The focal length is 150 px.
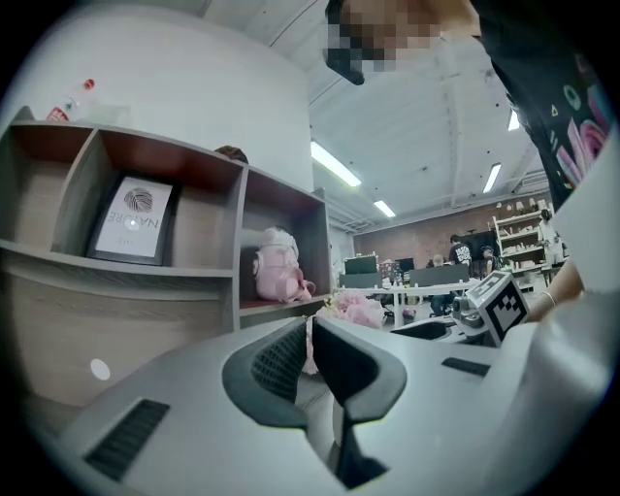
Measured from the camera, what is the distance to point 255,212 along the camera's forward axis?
438mm

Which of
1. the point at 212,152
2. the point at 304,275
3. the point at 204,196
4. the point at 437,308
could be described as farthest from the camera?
the point at 437,308

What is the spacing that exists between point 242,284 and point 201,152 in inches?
12.92

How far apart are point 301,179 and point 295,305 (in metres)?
0.523

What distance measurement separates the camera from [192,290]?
276mm

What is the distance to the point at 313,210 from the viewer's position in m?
0.492

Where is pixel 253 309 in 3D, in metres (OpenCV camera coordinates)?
(-0.105, 0.115, 0.253)

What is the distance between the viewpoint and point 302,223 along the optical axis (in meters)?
0.528

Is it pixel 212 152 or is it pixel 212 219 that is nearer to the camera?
pixel 212 152

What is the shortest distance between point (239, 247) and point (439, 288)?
2.700 metres

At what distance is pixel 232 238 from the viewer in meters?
0.258

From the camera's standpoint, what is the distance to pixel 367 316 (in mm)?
194

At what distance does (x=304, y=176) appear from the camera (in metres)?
0.628

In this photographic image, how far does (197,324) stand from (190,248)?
184 mm

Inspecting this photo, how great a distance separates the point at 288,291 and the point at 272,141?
57.8 cm

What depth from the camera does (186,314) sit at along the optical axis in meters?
0.261

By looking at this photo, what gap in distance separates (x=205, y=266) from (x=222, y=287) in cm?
8.1

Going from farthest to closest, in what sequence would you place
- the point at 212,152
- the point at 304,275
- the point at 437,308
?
the point at 437,308 → the point at 304,275 → the point at 212,152

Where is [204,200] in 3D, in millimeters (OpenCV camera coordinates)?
(-277, -125, 325)

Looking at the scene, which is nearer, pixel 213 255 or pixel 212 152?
pixel 212 152

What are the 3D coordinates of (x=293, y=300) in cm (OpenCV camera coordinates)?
(-3.6, 11.4, 30.7)

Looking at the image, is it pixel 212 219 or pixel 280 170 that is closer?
pixel 212 219

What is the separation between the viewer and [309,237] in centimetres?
49.4
